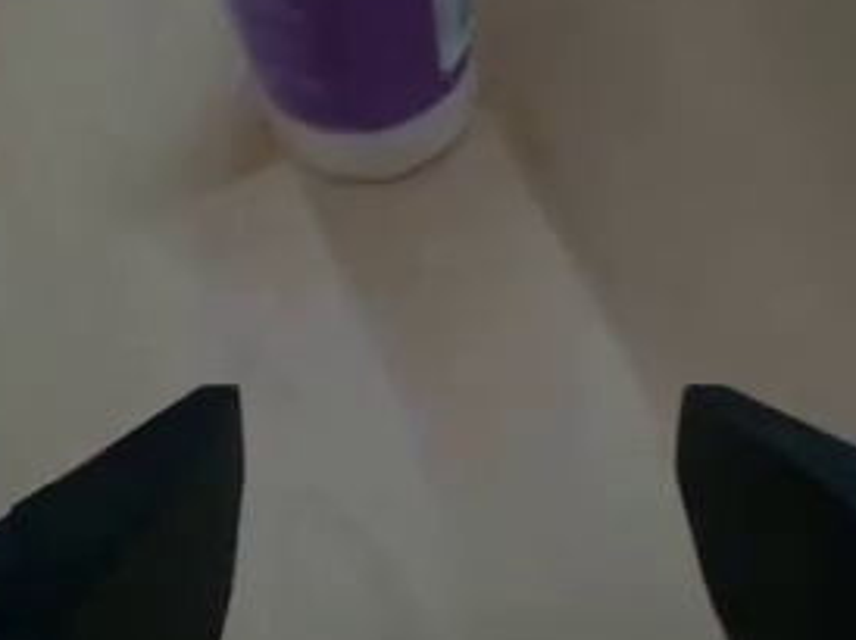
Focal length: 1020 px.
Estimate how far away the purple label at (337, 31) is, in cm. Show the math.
Real size ≈ 4.1 cm
Edges: (247, 51), (470, 3)
Apparent size = √((470 - 247)² + (51 - 3)²) = 228 px
Distance = focal length × real size / apparent size = 1020 × 4.1 / 228 = 18.3 cm
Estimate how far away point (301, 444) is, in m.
0.199
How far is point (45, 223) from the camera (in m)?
0.227
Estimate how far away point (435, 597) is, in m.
0.185
